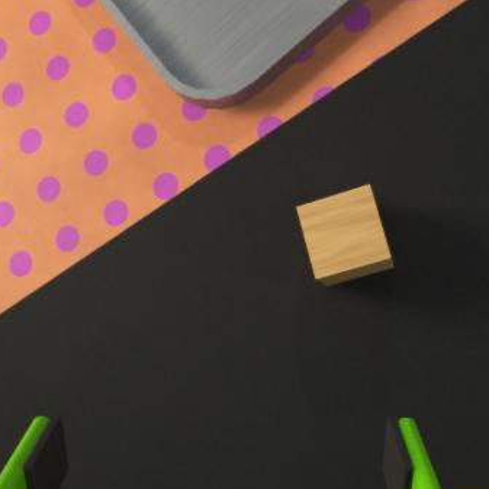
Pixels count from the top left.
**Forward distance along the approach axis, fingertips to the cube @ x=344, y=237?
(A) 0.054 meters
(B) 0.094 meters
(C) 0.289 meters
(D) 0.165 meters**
D

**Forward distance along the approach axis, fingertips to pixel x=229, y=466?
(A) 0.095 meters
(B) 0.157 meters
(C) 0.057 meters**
B

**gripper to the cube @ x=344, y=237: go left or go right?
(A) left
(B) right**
B

